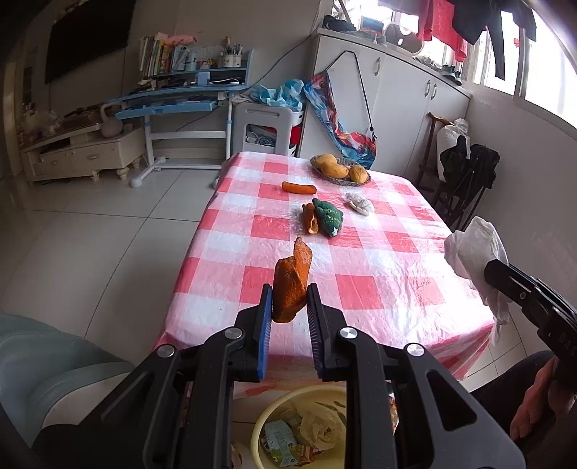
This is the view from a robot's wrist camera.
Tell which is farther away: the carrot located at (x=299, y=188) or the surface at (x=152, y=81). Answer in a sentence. Between the surface at (x=152, y=81) and the carrot located at (x=299, y=188), the one that lies farther from the camera is the surface at (x=152, y=81).
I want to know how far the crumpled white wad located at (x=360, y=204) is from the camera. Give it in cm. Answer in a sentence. The crumpled white wad located at (x=360, y=204) sits 40 cm from the camera.
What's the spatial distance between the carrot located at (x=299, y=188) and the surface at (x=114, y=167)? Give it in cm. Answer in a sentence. The distance of the carrot located at (x=299, y=188) from the surface at (x=114, y=167) is about 143 cm.
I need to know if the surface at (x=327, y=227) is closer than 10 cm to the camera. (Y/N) N
